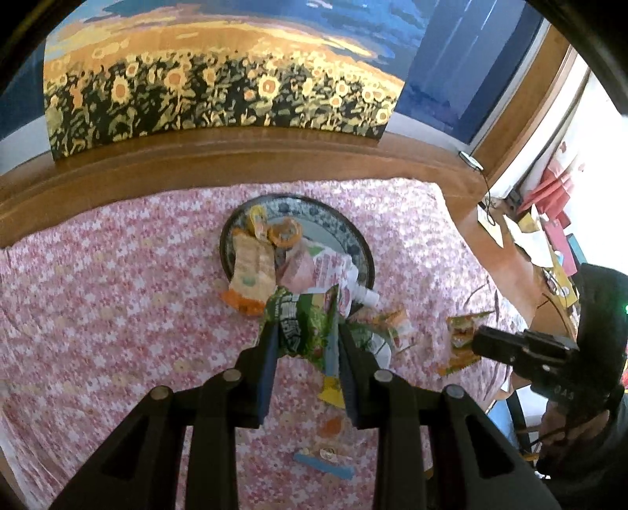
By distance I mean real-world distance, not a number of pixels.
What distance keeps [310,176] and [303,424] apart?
11.71 inches

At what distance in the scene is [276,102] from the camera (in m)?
0.24

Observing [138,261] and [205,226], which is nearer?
[138,261]

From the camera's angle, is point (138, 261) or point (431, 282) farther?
point (431, 282)

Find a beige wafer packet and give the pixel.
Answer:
(251, 267)

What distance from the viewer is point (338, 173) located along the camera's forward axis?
1.096 ft

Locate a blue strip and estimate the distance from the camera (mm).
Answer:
(321, 463), 143 mm

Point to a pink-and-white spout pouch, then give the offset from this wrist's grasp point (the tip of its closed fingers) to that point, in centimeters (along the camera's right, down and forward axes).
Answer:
(321, 267), offset (1.8, -3.5, 9.9)

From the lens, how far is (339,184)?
0.34 meters

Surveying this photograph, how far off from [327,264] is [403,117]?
40.2 cm

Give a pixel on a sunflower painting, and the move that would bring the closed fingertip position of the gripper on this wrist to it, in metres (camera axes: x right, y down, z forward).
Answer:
[219,98], offset (-0.094, -0.226, 0.080)

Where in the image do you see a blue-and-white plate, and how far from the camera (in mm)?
(353, 232), 302 mm

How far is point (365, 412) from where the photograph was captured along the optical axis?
0.07 meters

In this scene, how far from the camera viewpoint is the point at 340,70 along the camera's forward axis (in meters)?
0.23

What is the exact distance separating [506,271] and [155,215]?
0.75 meters

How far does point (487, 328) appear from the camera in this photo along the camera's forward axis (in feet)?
0.51

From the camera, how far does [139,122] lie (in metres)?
0.18

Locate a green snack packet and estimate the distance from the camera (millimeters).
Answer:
[298,314], 117 millimeters

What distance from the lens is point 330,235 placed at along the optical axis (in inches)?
11.89

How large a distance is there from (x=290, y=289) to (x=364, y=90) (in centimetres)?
30.0

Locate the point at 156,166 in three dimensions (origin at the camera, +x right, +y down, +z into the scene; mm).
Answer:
(-156, -107, 204)

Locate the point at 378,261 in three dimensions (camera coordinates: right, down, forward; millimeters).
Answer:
(98, -8, 302)
